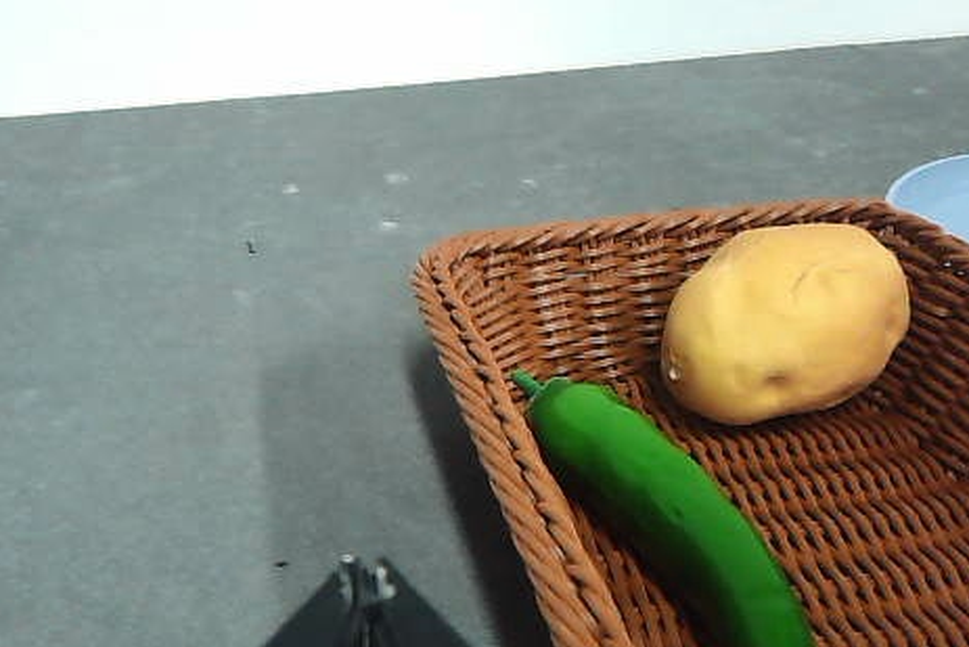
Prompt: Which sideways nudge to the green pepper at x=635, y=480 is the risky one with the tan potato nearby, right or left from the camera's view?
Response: right

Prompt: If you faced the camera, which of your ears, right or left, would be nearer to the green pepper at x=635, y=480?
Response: left

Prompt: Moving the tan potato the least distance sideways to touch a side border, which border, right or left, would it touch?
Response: right

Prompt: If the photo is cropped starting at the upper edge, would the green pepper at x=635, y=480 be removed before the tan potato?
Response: no

